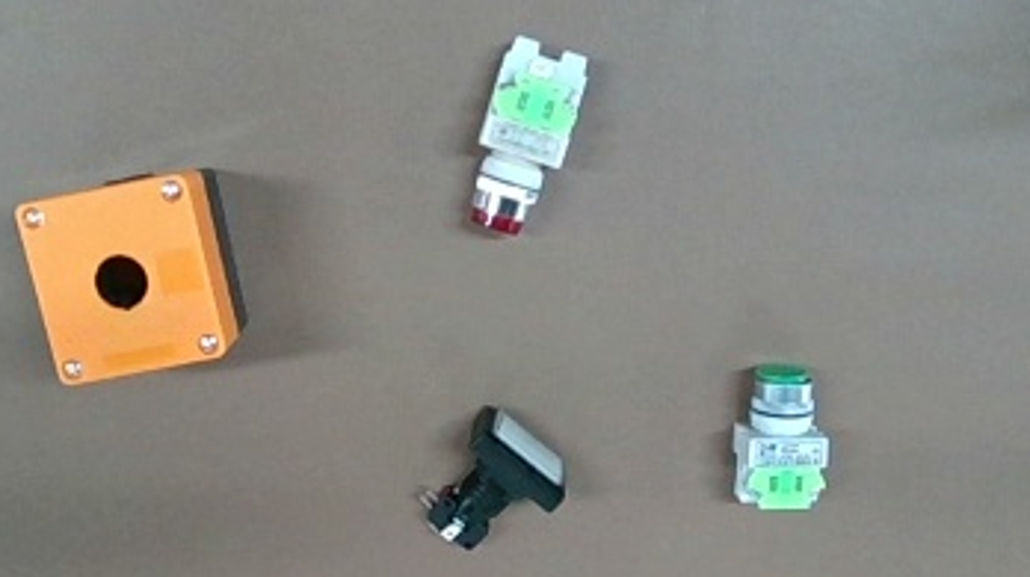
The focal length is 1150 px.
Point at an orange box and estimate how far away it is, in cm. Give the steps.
Location: (128, 258)
Opposite edges: (113, 185), (151, 368)
Apparent size = √((151 − 113)² + (368 − 185)²) = 187 px
Real size ≈ 7.6 cm
Distance from the camera = focal length × real size / apparent size = 1150 × 7.6 / 187 = 46.7 cm
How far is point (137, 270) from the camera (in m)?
0.480
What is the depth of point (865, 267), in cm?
53.4
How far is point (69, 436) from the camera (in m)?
0.546
